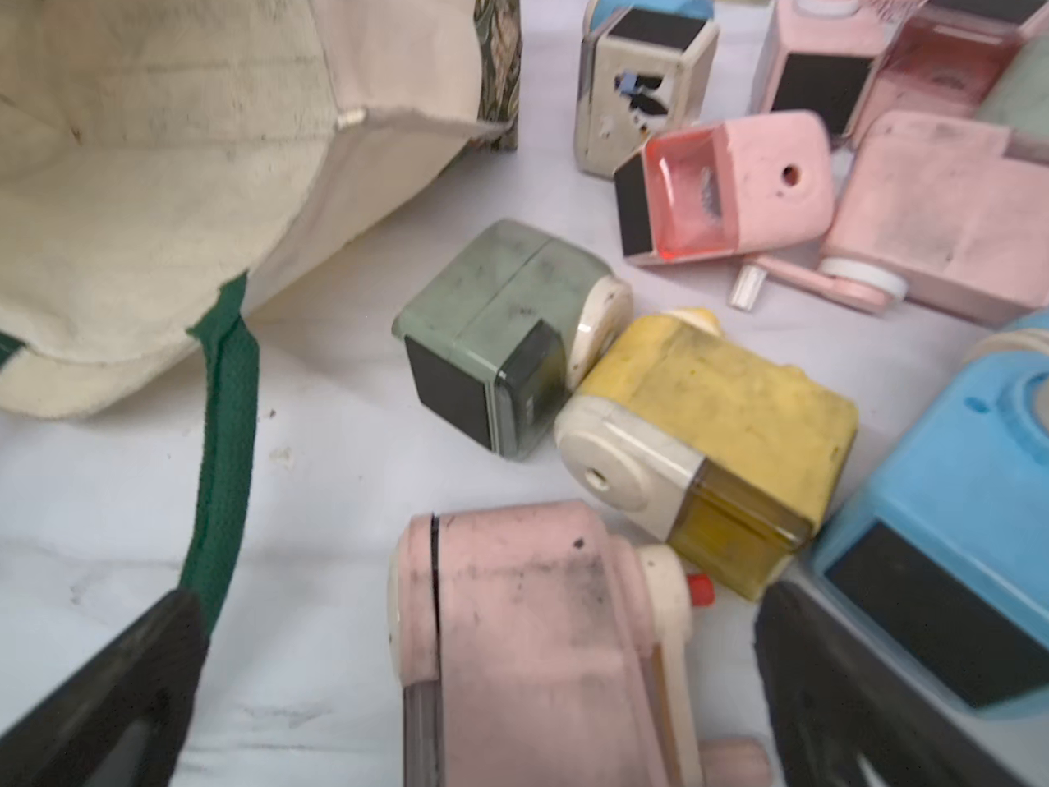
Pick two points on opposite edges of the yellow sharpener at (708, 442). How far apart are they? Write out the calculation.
True span: about 7.0 cm
Edges: (647, 531), (766, 359)
Apparent span = sqrt((766 - 647)^2 + (531 - 359)^2) = 209 px
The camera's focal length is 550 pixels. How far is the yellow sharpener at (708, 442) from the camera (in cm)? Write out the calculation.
Distance from the camera = focal length * true span / apparent span = 550 * 7.0 / 209 = 18.4 cm
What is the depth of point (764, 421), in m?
0.179
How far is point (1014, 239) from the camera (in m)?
0.210
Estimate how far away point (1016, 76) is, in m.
0.253
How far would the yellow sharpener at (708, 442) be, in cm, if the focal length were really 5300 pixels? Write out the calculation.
Distance from the camera = focal length * true span / apparent span = 5300 * 7.0 / 209 = 177.5 cm
